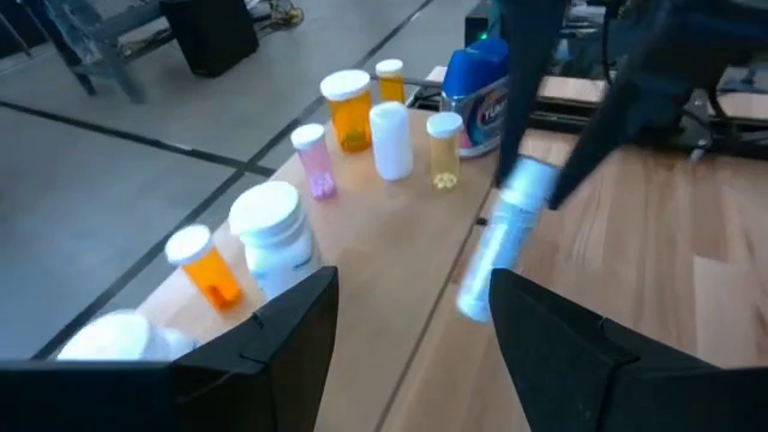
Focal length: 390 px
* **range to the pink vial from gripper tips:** 0.222m
